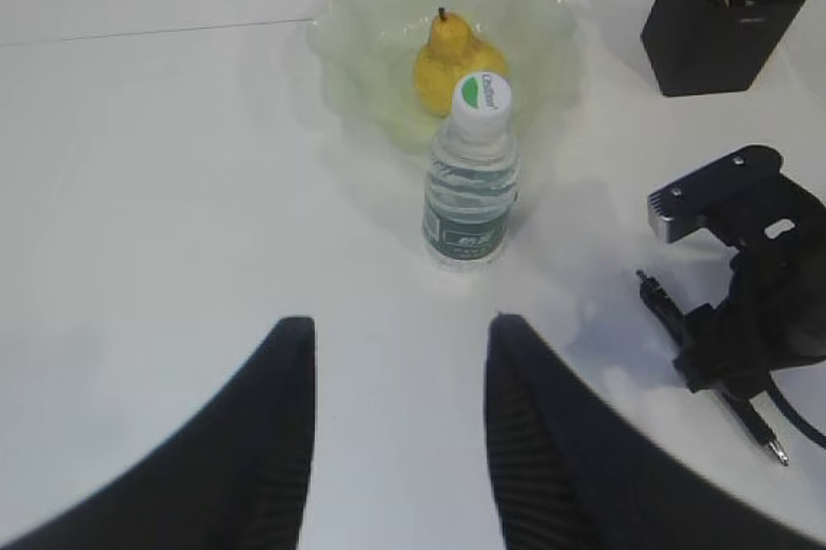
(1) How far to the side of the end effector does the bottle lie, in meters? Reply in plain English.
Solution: About 0.045 m right, I think.
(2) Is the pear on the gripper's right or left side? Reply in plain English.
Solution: Right, judging by the image.
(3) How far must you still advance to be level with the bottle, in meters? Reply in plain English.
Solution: Looks like 0.286 m.
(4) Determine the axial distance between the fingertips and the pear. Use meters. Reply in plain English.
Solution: Still 0.434 m.
